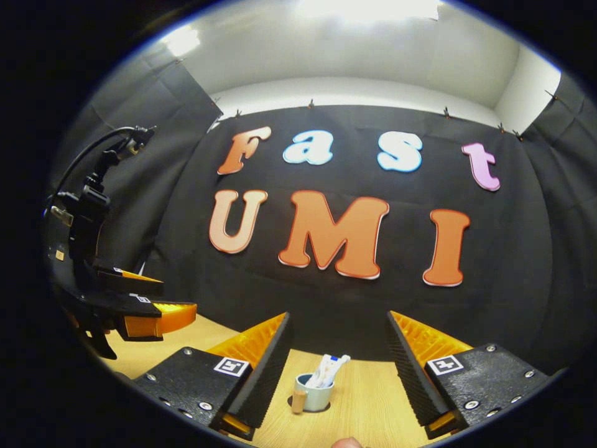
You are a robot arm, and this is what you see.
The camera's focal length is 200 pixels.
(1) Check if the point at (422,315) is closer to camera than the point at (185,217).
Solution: Yep
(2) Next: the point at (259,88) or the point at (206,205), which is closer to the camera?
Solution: The point at (206,205)
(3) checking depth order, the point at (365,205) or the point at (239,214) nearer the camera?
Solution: The point at (365,205)
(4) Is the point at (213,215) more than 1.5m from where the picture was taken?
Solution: Nope
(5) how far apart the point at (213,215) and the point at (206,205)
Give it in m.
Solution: 0.079m
